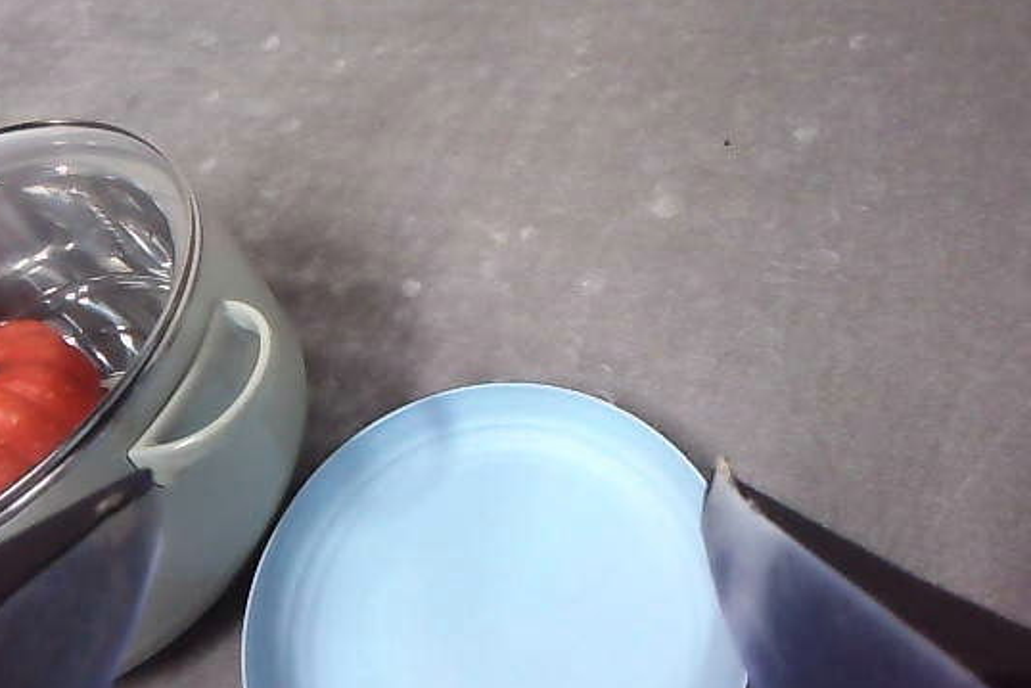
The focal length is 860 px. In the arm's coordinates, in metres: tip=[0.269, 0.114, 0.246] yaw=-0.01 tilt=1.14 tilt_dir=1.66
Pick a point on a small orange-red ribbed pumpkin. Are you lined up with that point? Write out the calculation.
Small orange-red ribbed pumpkin: at (2, 399)
Spot straight below the gripper: below the picture
Gap right in the picture ≈ -0.208 m
Gap up in the picture ≈ 0.149 m
Picture right, in the arm's axes = (cos(yaw), sin(yaw)) = (cos(-0.01), sin(-0.01)) = (1.000, -0.010)
Picture up, in the arm's axes = (-sin(yaw), cos(yaw)) = (0.010, 1.000)
Move = gap right * picture right + gap up * picture up = -0.208 * (1.000, -0.010) + 0.149 * (0.010, 1.000) = (-0.207, 0.151) m
Target = tip + move = (0.269, 0.114) + (-0.207, 0.151) = (0.062, 0.265) m
Length of the move = sqrt((-0.207)^2 + 0.151^2) = 0.256 m
Lined up (within 0.02 m)? 0.256 >= 0.02, so no
